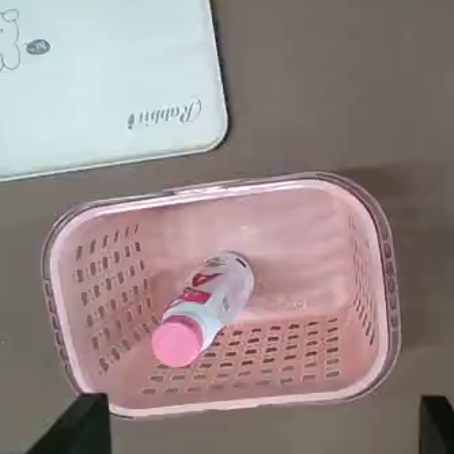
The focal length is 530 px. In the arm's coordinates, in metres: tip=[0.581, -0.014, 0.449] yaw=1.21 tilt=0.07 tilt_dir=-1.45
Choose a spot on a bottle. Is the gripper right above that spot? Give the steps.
Bottle: at (216, 291)
Going straight down, the gripper lands at: (320, 213)
Offset right in the image ≈ -0.091 m
Offset up in the image ≈ -0.057 m
Image right, in the arm's axes = (cos(yaw), sin(yaw)) = (cos(1.21), sin(1.21)) = (0.353, 0.936)
Image up, in the arm's axes = (-sin(yaw), cos(yaw)) = (-0.936, 0.353)
Move = offset right · image right + offset up · image up = -0.091 · (0.353, 0.936) + (-0.057) · (-0.936, 0.353) = (0.021, -0.105) m
Goal = tip + move = (0.581, -0.014) + (0.021, -0.105) = (0.602, -0.119) m
Distance to move = √(0.021² + (-0.105)²) = 0.107 m
Lined up (within 0.02 m)? 0.107 ≥ 0.02, so no
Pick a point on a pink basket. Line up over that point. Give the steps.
Pink basket: at (313, 339)
Going straight down, the gripper lands at: (320, 213)
Offset right in the image ≈ -0.005 m
Offset up in the image ≈ -0.127 m
Image right, in the arm's axes = (cos(yaw), sin(yaw)) = (cos(1.21), sin(1.21)) = (0.353, 0.936)
Image up, in the arm's axes = (-sin(yaw), cos(yaw)) = (-0.936, 0.353)
Move = offset right · image right + offset up · image up = -0.005 · (0.353, 0.936) + (-0.127) · (-0.936, 0.353) = (0.117, -0.050) m
Goal = tip + move = (0.581, -0.014) + (0.117, -0.050) = (0.698, -0.064) m
Distance to move = √(0.117² + (-0.050)²) = 0.127 m
Lined up already (within 0.02 m)? 0.127 ≥ 0.02, so no
